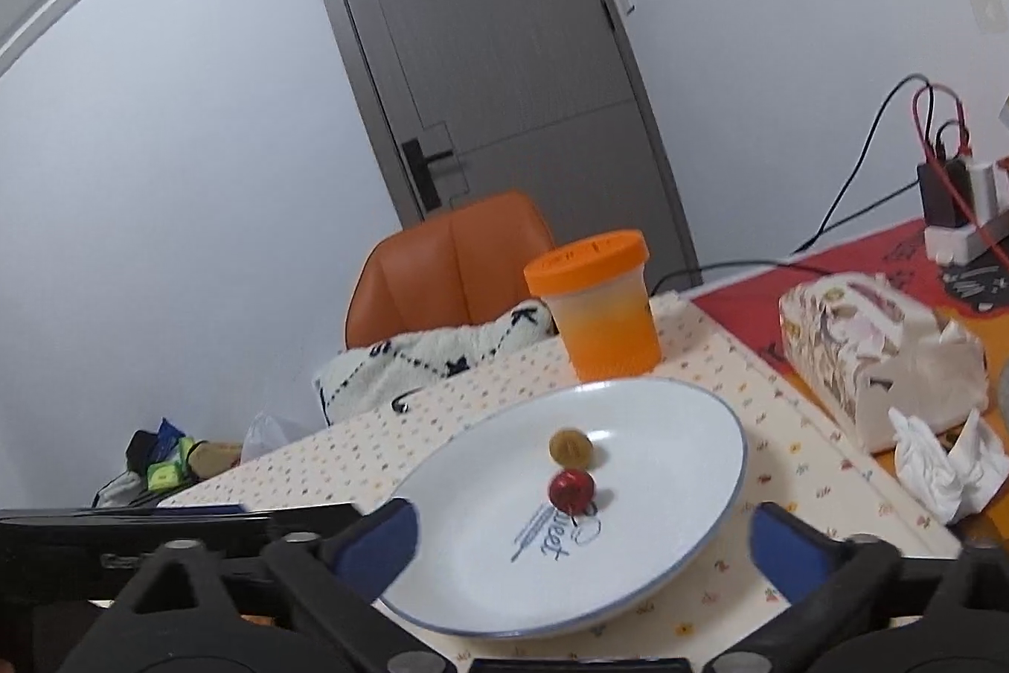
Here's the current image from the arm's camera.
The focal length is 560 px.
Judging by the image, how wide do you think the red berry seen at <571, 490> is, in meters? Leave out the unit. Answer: 0.025
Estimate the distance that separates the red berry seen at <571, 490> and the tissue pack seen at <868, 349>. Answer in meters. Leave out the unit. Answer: 0.171
